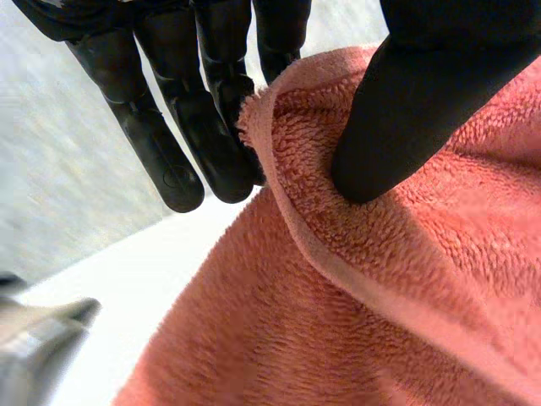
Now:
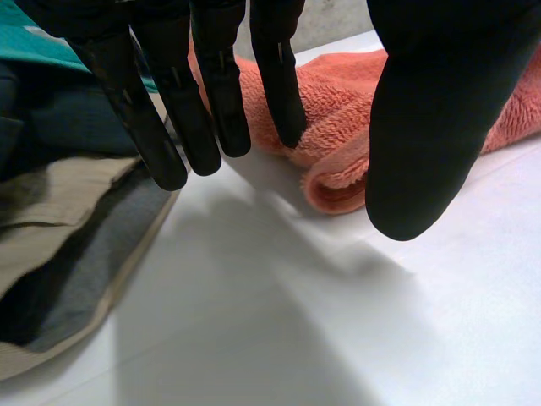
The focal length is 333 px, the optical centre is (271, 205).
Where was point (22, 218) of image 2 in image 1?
out of view
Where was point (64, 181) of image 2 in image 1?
out of view
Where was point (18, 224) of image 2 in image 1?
out of view
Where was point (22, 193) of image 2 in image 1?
out of view
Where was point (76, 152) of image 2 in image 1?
out of view
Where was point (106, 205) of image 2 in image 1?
out of view
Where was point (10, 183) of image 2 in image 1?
out of view
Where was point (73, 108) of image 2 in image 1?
out of view
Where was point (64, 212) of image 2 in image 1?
out of view
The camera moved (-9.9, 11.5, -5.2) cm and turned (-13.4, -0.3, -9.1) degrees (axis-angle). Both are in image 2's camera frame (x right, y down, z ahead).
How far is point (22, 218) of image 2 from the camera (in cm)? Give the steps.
Match in image 1: out of view, so can't triangulate
Depth by eye ≈ 14.9 cm
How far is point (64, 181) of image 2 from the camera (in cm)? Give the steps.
Match in image 1: out of view, so can't triangulate
Depth by eye ≈ 17.5 cm
